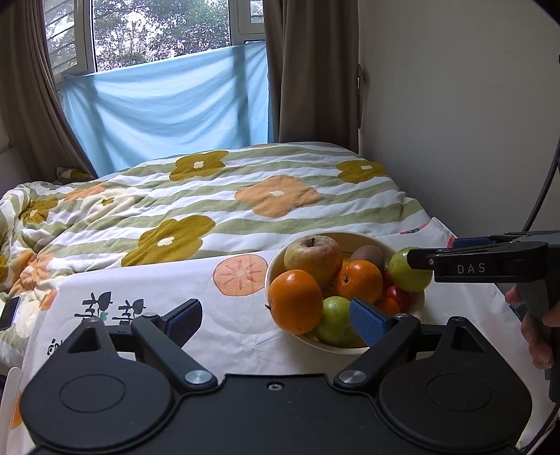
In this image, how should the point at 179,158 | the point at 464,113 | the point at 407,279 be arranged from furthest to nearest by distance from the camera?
the point at 179,158 > the point at 464,113 > the point at 407,279

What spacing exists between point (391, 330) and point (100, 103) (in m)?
1.750

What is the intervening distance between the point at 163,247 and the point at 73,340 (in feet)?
2.191

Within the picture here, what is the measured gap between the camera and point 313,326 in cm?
23.6

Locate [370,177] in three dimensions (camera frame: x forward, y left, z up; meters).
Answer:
(0.950, -0.369, 0.256)

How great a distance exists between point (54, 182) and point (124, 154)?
521mm

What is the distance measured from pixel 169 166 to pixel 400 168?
3.608ft

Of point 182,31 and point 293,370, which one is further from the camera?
point 182,31

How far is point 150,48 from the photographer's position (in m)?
1.086

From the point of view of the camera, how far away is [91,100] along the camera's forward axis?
43.42 inches

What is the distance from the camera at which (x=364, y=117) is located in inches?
50.46

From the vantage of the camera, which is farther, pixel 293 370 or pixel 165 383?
pixel 293 370

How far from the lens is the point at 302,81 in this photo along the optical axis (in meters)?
1.205

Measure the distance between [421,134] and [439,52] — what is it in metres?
0.372

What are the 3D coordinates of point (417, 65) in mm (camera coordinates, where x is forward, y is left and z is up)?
(765, -580, 723)

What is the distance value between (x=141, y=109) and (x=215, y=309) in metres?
1.463

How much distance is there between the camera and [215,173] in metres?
1.058

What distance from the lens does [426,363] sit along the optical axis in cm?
6.2

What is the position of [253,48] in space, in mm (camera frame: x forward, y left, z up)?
(1191, 125, 1113)

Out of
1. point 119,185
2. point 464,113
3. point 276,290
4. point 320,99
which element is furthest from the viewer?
point 320,99

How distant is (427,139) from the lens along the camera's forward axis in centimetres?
87.1

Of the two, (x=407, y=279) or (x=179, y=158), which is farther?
(x=179, y=158)

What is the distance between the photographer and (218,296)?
336 mm
